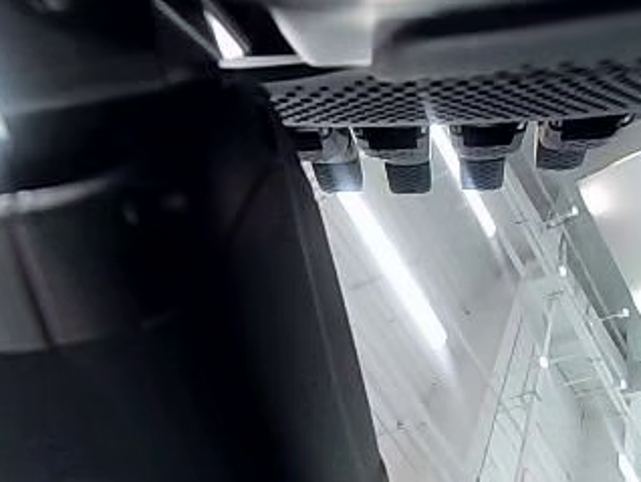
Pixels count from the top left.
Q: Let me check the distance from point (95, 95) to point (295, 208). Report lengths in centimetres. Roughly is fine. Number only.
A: 2
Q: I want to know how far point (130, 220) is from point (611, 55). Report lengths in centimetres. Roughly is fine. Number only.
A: 5
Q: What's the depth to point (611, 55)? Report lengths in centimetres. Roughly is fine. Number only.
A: 6
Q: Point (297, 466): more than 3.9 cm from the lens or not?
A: Yes
